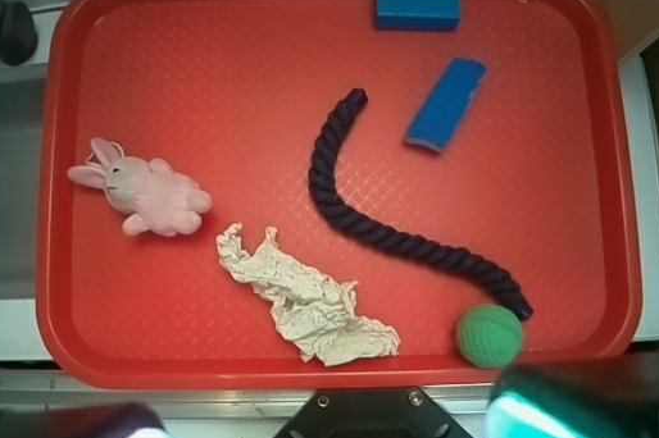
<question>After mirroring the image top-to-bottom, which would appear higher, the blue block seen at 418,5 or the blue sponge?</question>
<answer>the blue sponge</answer>
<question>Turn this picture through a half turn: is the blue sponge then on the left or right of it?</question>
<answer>left</answer>
